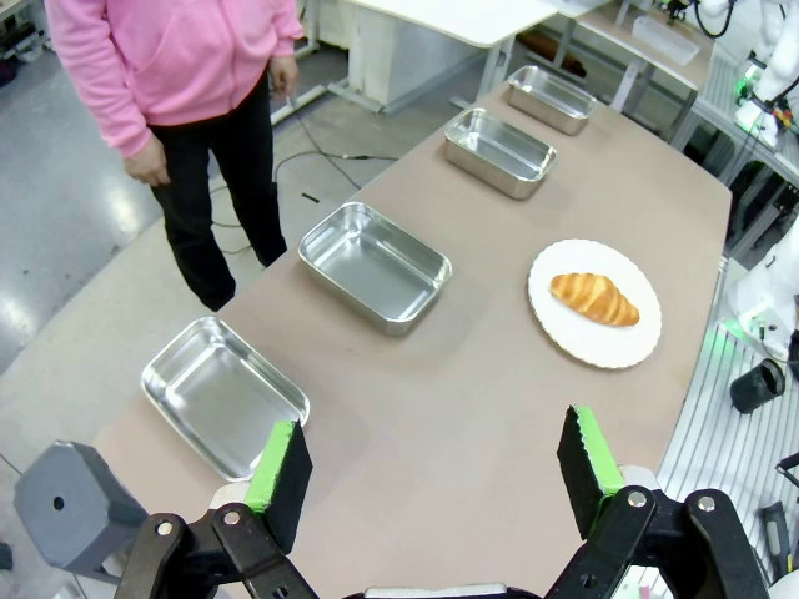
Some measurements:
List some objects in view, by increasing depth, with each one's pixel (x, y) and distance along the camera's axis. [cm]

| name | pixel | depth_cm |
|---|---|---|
| white table | [432, 449] | 51.3 |
| rectangular metal tray | [212, 387] | 52.0 |
| white plate | [587, 341] | 59.7 |
| croissant | [593, 296] | 60.5 |
| rectangular metal tray | [385, 272] | 63.1 |
| black cup | [765, 382] | 68.5 |
| rectangular metal tray | [507, 159] | 79.3 |
| rectangular metal tray | [556, 101] | 92.0 |
| clear plastic container | [652, 31] | 138.7 |

